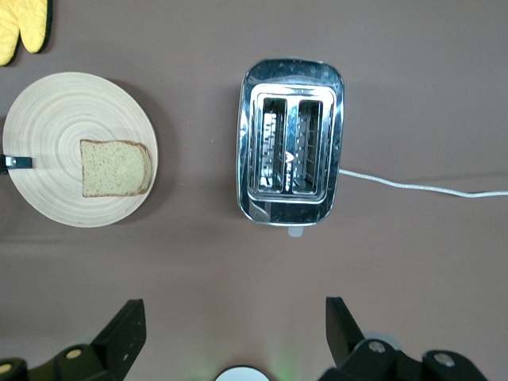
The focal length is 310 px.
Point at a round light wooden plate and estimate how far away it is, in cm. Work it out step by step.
Pixel: (64, 109)
Endpoints: (80, 73), (80, 226)
Size in the image = 226 − 73 = 153 px
Real size ≈ 30.0 cm
Distance = focal length × real size ÷ size in the image = 310 × 30.0 ÷ 153 = 60.8 cm
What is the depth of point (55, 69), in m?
0.608
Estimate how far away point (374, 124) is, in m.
0.623
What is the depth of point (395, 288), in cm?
68.8
